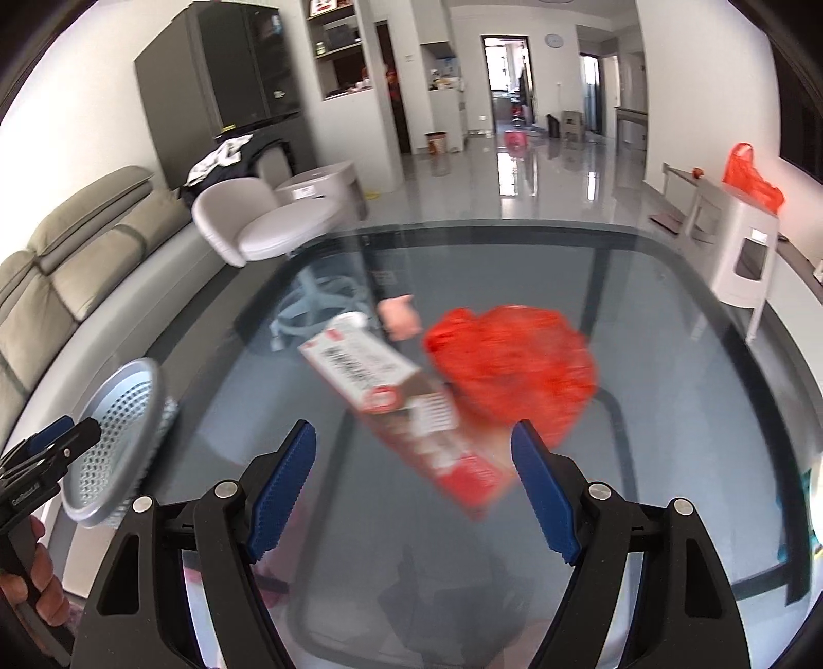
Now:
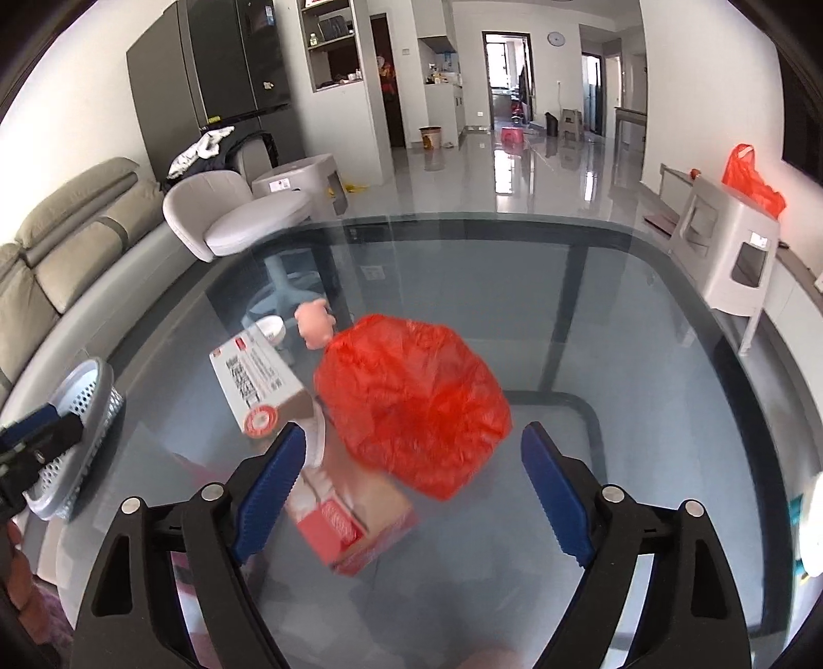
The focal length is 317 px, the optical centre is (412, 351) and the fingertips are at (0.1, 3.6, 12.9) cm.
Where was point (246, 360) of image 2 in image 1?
[348, 349]
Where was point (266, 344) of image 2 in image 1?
[364, 334]
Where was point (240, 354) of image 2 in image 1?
[341, 343]
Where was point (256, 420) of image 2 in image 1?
[375, 399]
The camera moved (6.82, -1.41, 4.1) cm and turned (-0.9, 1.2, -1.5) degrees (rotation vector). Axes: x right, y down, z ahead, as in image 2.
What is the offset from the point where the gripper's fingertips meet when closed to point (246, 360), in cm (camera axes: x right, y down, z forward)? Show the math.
In image 1: (348, 349)
Lens distortion: too large to triangulate
Estimated depth ≈ 22.1 cm
Right of the camera ≈ -12.9 cm
Down from the camera ≈ 0.7 cm
Offset = (right, down, depth) - fingertips = (-12.9, 0.7, 22.1) - (0.1, 3.6, 12.9) = (-13.0, -2.9, 9.2) cm
Would the fingertips close on that exact spot? no
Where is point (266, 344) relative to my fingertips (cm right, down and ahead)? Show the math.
In image 1: (364, 334)
Lens distortion: too large to triangulate
Estimated depth ≈ 23.1 cm
Right of the camera ≈ -11.5 cm
Down from the camera ≈ -0.5 cm
Offset = (right, down, depth) - fingertips = (-11.5, -0.5, 23.1) - (0.1, 3.6, 12.9) = (-11.6, -4.1, 10.2) cm
Would the fingertips close on that exact spot? no
